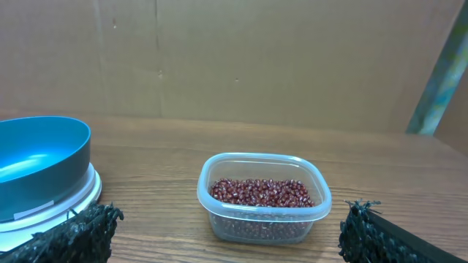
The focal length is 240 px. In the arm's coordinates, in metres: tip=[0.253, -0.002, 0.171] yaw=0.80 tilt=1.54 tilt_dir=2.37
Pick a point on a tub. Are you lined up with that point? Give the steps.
Tub: at (264, 208)
Going straight down, the gripper lands: below the picture
Offset right in the picture ≈ 0.041 m
Offset up in the picture ≈ 0.119 m
Picture right, in the arm's axes = (cos(yaw), sin(yaw)) = (cos(0.80), sin(0.80)) = (0.697, 0.717)
Picture up, in the arm's axes = (-sin(yaw), cos(yaw)) = (-0.717, 0.697)
Move = offset right × picture right + offset up × picture up = 0.041 × (0.697, 0.717) + 0.119 × (-0.717, 0.697) = (-0.057, 0.112) m
Goal = tip + move = (0.253, -0.002) + (-0.057, 0.112) = (0.196, 0.110) m
Distance to move = √((-0.057)² + 0.112²) = 0.126 m
Lined up (within 0.02 m)? 0.126 ≥ 0.02, so no
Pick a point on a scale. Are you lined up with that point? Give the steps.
Scale: at (69, 196)
Going straight down, the gripper lands: below the picture
Offset right in the picture ≈ -0.195 m
Offset up in the picture ≈ 0.155 m
Picture right, in the arm's axes = (cos(yaw), sin(yaw)) = (cos(0.80), sin(0.80)) = (0.697, 0.717)
Picture up, in the arm's axes = (-sin(yaw), cos(yaw)) = (-0.717, 0.697)
Move = offset right × picture right + offset up × picture up = -0.195 × (0.697, 0.717) + 0.155 × (-0.717, 0.697) = (-0.247, -0.032) m
Goal = tip + move = (0.253, -0.002) + (-0.247, -0.032) = (0.006, -0.034) m
Distance to move = √((-0.247)² + (-0.032)²) = 0.249 m
Lined up (within 0.02 m)? 0.249 ≥ 0.02, so no
